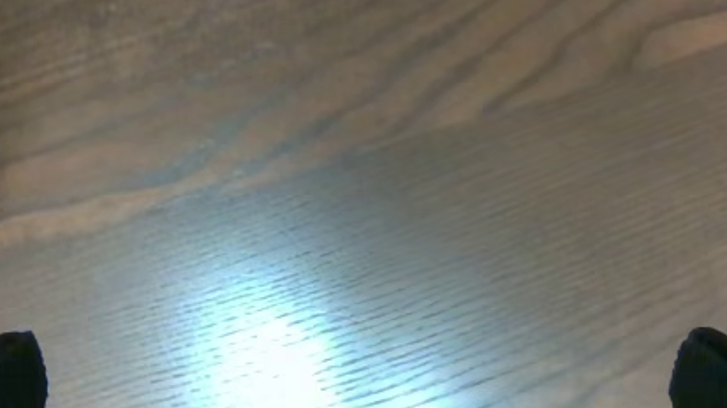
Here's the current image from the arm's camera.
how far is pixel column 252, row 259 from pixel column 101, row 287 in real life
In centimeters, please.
Roughly 8.5 cm.
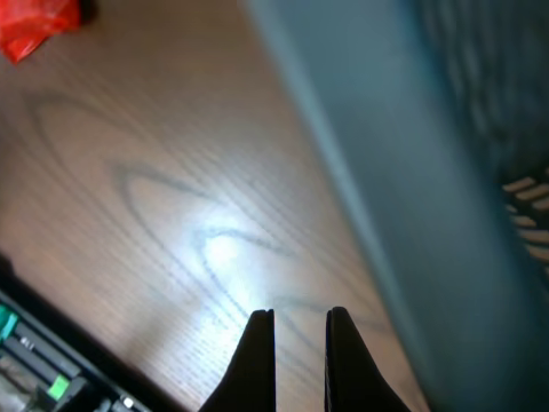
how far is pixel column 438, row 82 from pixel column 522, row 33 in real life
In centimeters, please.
Roughly 6.3 cm.
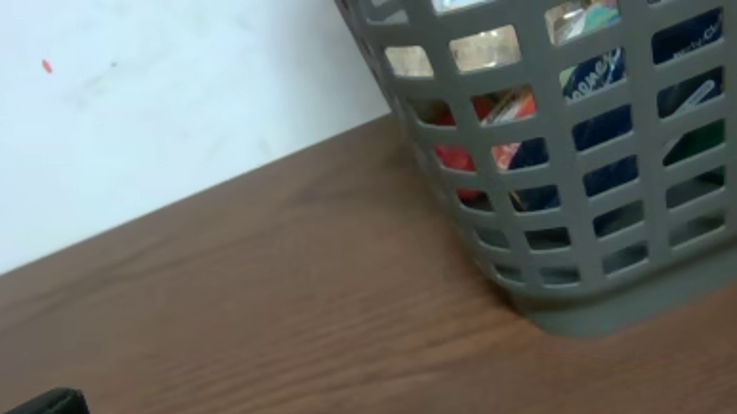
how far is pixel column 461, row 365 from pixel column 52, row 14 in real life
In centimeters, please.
Roughly 46.2 cm.
